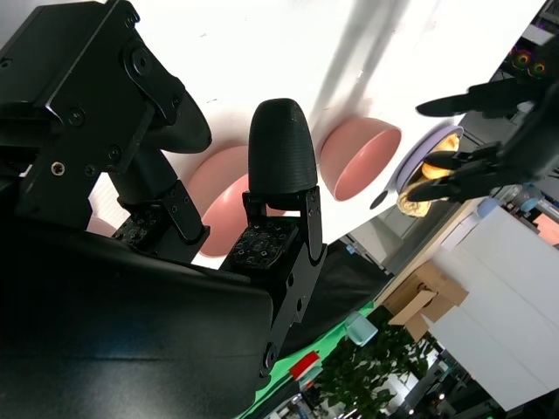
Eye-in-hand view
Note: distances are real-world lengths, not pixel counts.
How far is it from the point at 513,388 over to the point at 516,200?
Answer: ~1.24 m
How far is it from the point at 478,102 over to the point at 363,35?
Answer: ~0.13 m
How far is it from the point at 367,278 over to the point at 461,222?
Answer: ~1.28 m
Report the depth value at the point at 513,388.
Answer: ~2.20 m
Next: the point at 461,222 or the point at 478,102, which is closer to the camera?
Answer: the point at 478,102
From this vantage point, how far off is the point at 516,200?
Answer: ~2.35 m
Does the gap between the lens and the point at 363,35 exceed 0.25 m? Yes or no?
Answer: yes
